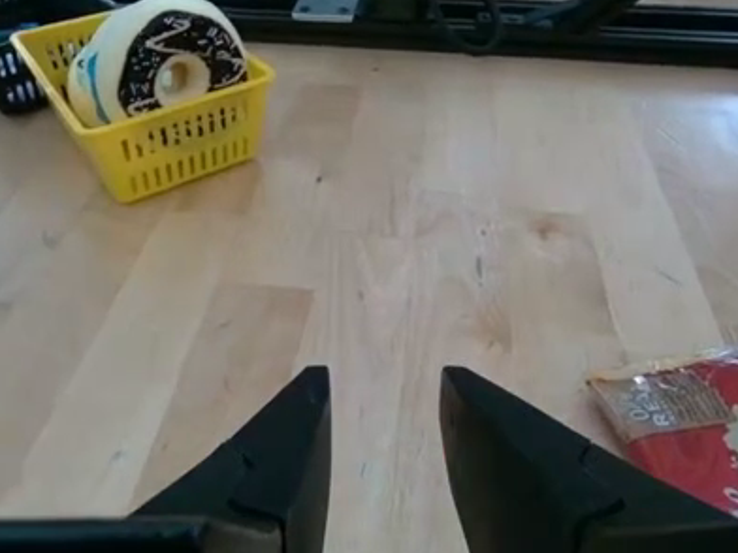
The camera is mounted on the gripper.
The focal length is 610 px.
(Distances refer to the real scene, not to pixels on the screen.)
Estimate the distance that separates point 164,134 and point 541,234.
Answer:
20.8 centimeters
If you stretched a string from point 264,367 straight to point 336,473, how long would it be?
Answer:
5.8 centimeters
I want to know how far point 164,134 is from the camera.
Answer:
31.9 centimeters
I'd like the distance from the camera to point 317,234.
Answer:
32.7 centimeters
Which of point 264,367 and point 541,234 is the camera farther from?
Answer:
Point 541,234
